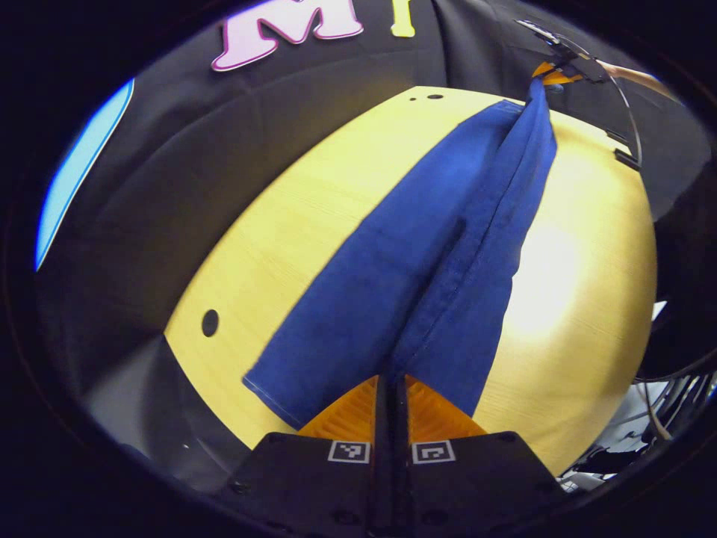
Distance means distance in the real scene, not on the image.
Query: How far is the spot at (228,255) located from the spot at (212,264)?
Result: Between the spot at (228,255) and the spot at (212,264), the distance is 4.6 centimetres.
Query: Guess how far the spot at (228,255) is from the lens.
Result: The camera is separated from the spot at (228,255) by 41.2 centimetres.
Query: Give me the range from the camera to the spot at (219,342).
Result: Looking through the camera, the spot at (219,342) is about 32.8 centimetres away.
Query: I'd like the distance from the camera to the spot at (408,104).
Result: The depth of the spot at (408,104) is 55.6 centimetres.
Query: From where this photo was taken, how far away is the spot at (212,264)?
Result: In camera coordinates, the spot at (212,264) has a depth of 41.6 centimetres.
